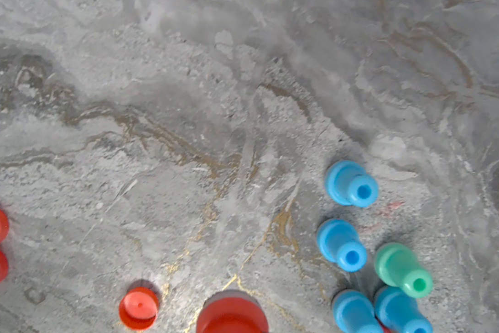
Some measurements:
**If you faced the camera, which of your ears, right or left, would be nearer to the lone cap eight stamps?
a: right
b: left**
b

**In the camera's view, which way would the lone cap eight stamps need to slide to line up with the lone red cap located at (138,309): left or right?
a: right
b: left**
b

**Which way should the gripper drift, right or left, to bump into the lone red cap located at (138,309)?
a: right
b: left**
b

